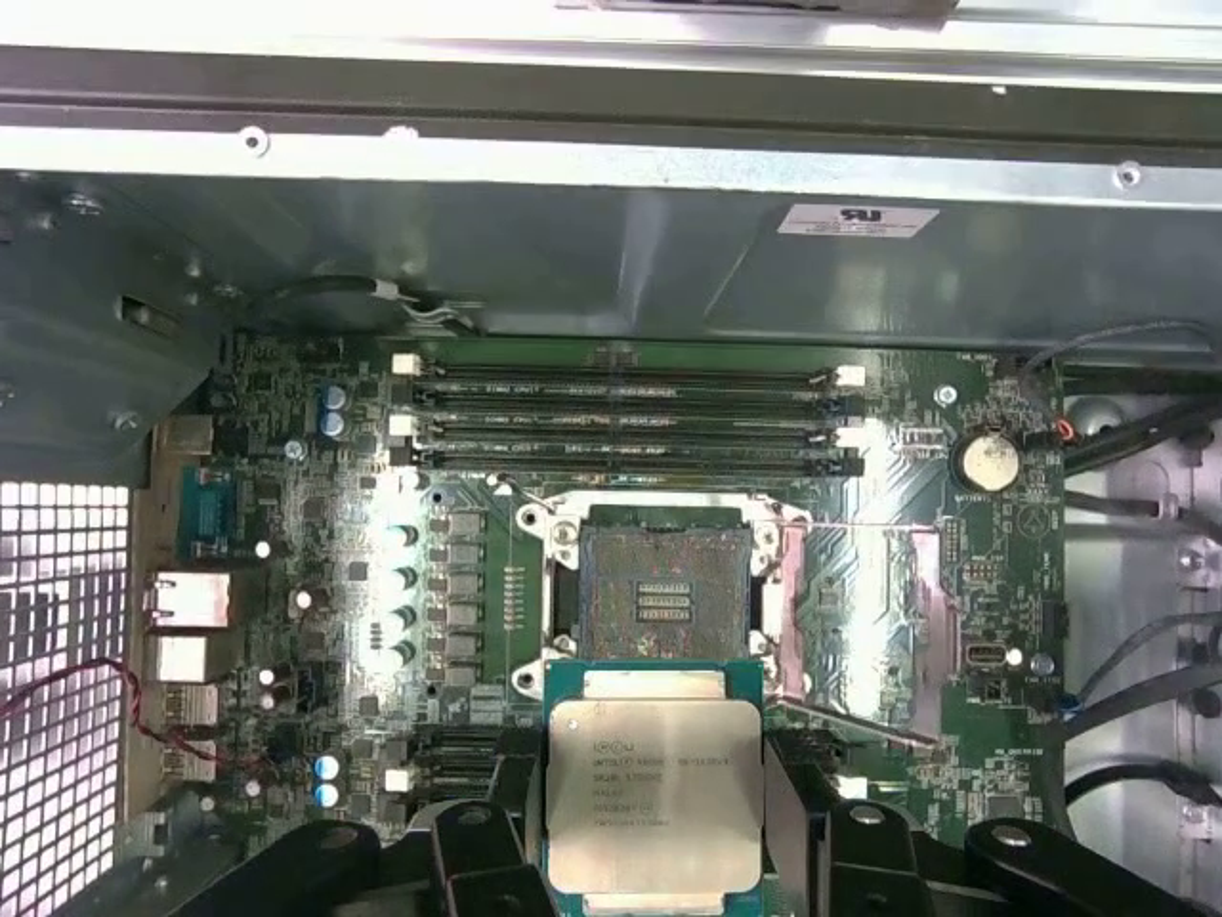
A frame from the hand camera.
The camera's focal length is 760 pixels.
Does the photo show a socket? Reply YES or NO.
YES.
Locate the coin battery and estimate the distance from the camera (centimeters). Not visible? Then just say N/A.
(990, 459), 26.3 cm
